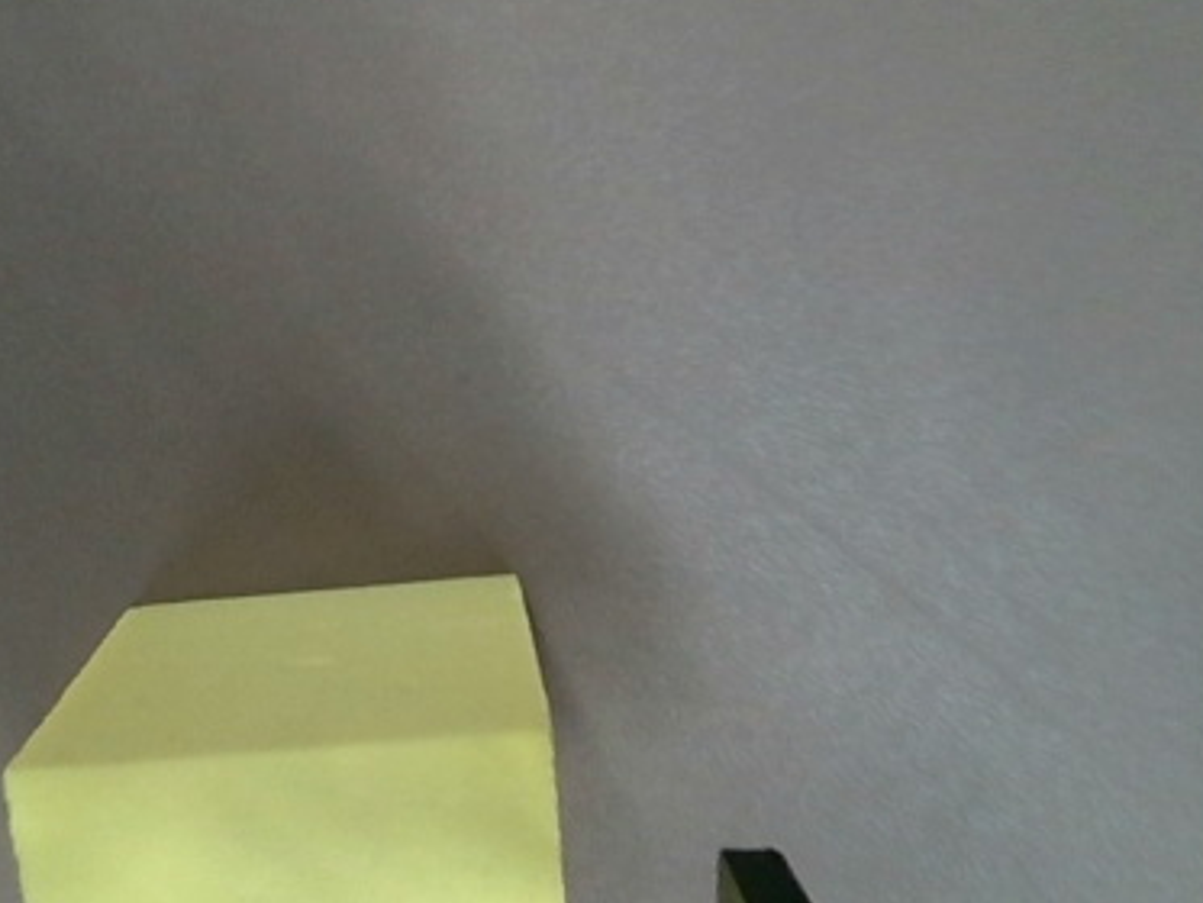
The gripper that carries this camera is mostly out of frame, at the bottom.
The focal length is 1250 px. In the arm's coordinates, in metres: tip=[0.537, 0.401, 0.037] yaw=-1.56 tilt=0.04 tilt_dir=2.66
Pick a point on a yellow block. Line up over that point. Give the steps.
Yellow block: at (304, 885)
Where the gripper would land: (351, 875)
Gap right in the image ≈ -0.004 m
Gap up in the image ≈ 0.007 m
Image right, in the arm's axes = (cos(yaw), sin(yaw)) = (cos(-1.56), sin(-1.56)) = (0.011, -1.000)
Image up, in the arm's axes = (-sin(yaw), cos(yaw)) = (1.000, 0.011)
Move = gap right * image right + gap up * image up = -0.004 * (0.011, -1.000) + 0.007 * (1.000, 0.011) = (0.007, 0.004) m
Goal = tip + move = (0.537, 0.401) + (0.007, 0.004) = (0.544, 0.405) m
Length of the move = sqrt(0.007^2 + 0.004^2) = 0.008 m
Lined up to begin with (within 0.02 m)? 0.008 < 0.02, so yes
